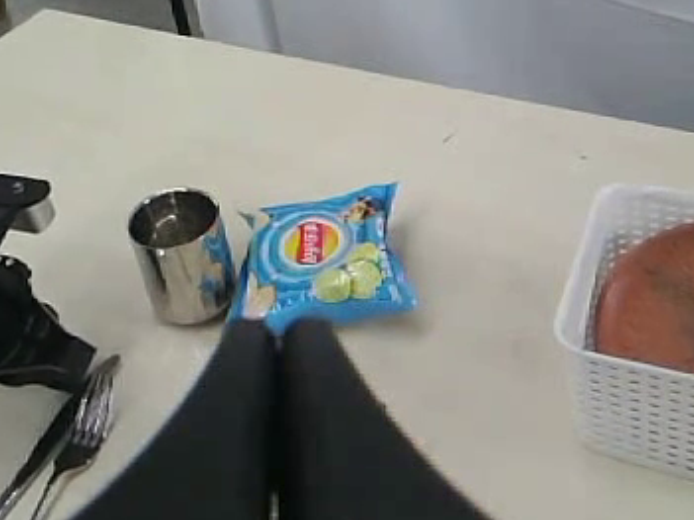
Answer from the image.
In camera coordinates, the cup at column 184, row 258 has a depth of 0.664 m.
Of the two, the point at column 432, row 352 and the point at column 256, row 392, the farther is the point at column 432, row 352.
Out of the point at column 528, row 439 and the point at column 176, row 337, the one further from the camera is the point at column 176, row 337.
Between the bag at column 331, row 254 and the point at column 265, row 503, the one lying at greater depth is the bag at column 331, row 254.
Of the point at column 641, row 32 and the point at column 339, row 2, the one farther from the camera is the point at column 339, row 2.
